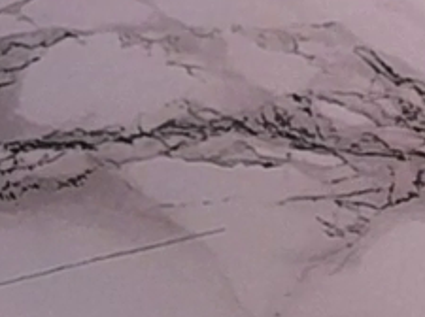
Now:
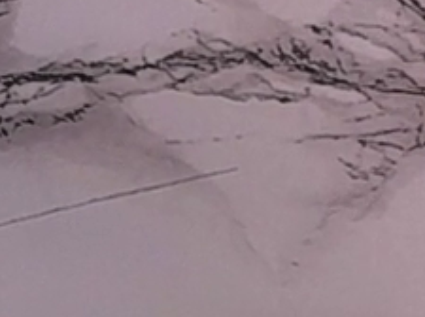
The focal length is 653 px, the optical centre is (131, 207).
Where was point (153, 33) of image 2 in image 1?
[148, 103]
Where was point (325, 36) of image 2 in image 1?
[305, 104]
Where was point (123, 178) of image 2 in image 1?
[122, 238]
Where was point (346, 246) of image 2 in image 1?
[324, 297]
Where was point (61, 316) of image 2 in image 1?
out of view
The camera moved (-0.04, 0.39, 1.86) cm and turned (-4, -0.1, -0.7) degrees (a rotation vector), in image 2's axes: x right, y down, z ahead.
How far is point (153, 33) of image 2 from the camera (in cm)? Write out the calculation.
In image 1: (148, 103)
Lens distortion: too large to triangulate
Depth by eye ~ 19.9 cm
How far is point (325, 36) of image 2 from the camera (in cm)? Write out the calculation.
In image 1: (305, 104)
Lens distortion: too large to triangulate
Depth by eye ~ 18.4 cm
